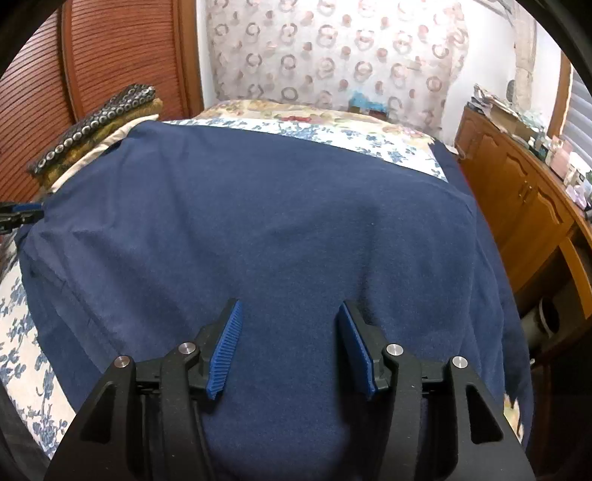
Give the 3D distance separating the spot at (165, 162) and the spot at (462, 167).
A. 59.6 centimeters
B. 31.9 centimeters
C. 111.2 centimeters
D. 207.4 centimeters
D.
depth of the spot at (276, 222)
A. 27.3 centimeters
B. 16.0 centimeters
B.
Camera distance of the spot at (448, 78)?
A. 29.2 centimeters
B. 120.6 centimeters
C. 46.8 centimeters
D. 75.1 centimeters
B.
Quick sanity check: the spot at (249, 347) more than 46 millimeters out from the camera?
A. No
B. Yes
B.
